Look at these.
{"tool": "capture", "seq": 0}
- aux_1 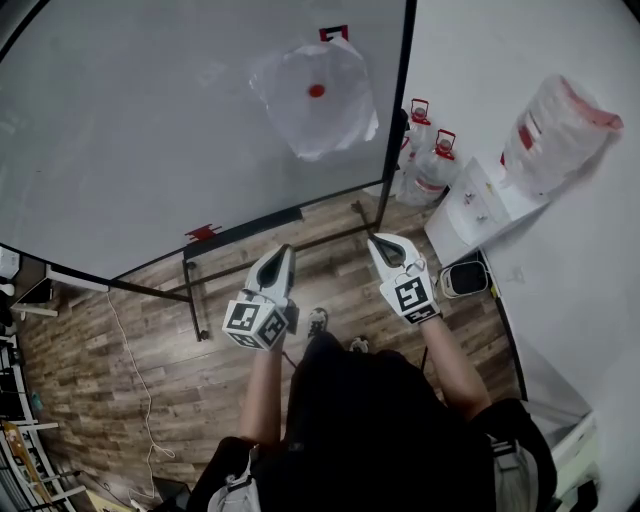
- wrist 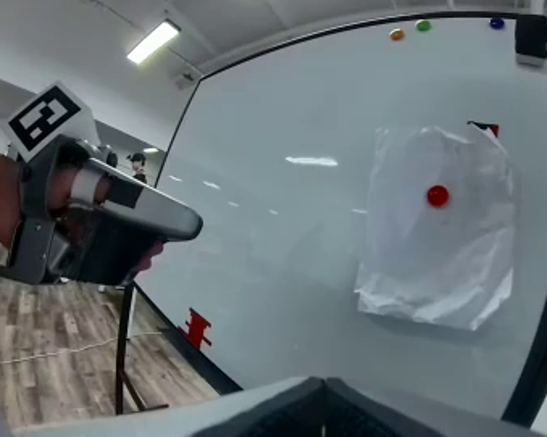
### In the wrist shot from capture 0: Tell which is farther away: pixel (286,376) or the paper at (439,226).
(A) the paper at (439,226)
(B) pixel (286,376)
(B) pixel (286,376)

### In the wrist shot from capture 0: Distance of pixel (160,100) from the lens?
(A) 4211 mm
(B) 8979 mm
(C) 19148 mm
(A) 4211 mm

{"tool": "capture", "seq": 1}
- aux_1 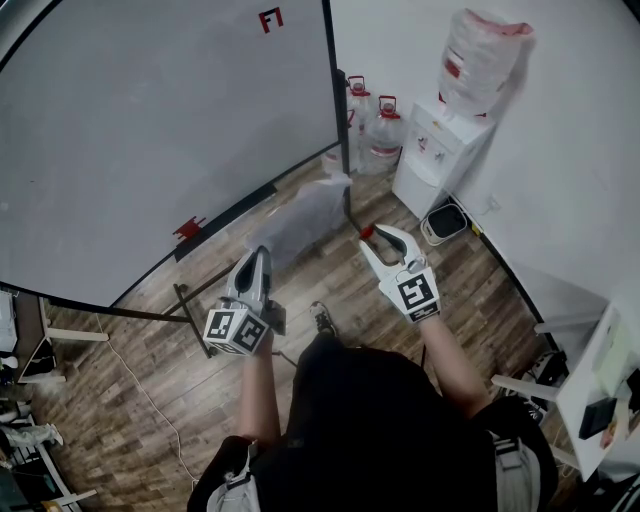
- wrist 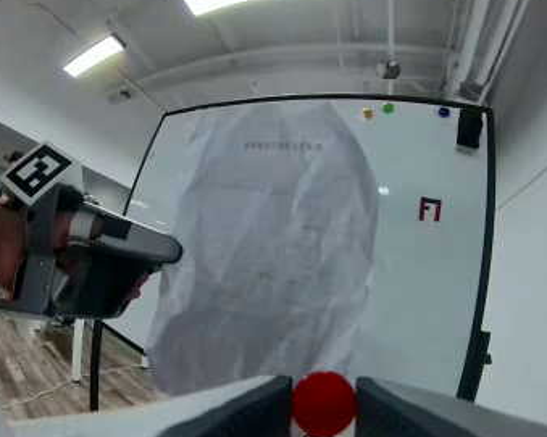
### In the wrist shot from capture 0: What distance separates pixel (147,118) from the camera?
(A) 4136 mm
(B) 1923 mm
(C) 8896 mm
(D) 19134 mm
(A) 4136 mm

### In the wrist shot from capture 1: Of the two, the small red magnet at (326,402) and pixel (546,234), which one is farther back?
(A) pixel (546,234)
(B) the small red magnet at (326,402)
(A) pixel (546,234)

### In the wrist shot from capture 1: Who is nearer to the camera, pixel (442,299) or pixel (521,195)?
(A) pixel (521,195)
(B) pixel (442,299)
(B) pixel (442,299)

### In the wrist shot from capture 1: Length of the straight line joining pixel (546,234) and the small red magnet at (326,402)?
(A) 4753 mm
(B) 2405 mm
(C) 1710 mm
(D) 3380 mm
(C) 1710 mm

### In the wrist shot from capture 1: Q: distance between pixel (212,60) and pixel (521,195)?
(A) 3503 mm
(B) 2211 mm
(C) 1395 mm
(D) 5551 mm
(A) 3503 mm

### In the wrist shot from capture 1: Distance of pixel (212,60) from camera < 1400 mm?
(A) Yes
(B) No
(B) No

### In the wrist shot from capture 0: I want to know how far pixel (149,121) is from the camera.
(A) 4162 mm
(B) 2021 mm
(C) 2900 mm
(A) 4162 mm

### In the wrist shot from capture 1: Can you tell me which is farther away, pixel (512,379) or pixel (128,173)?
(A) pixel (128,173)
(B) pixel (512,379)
(A) pixel (128,173)

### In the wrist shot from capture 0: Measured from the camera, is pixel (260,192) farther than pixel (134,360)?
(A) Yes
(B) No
(B) No

